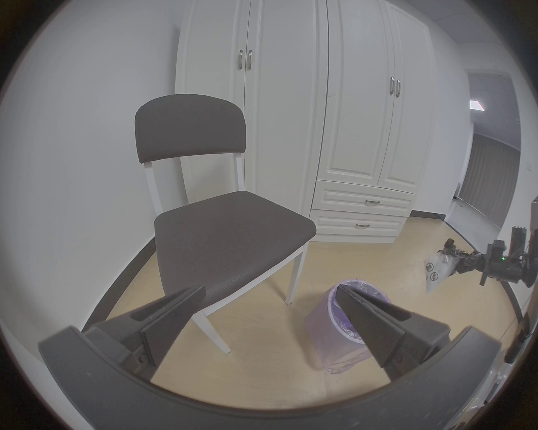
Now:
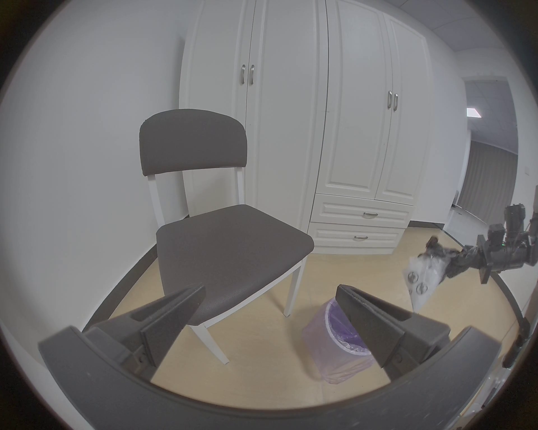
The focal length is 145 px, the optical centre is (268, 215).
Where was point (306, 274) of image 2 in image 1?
[307, 262]
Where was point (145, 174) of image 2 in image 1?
[141, 161]
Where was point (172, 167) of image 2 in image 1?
[169, 153]
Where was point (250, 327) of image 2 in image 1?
[252, 316]
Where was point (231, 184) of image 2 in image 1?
[230, 170]
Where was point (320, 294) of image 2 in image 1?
[322, 281]
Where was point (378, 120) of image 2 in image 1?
[380, 105]
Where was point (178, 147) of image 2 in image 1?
[174, 133]
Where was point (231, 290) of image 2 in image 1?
[230, 276]
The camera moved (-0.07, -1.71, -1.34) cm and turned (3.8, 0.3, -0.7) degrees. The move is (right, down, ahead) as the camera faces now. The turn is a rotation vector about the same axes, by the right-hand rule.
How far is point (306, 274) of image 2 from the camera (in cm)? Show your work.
Match in image 1: (307, 262)
Lens distortion: small
With the camera's turn undone = (307, 262) rotated by (-3.8, -0.3, 0.7) degrees = (306, 273)
Disparity in y = 273 − 274 = -1 px, too small to triangulate
Depth ≈ 83.2 cm
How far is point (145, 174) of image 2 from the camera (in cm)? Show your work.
Match in image 1: (141, 161)
Lens distortion: too large to triangulate
Depth ≈ 35.0 cm
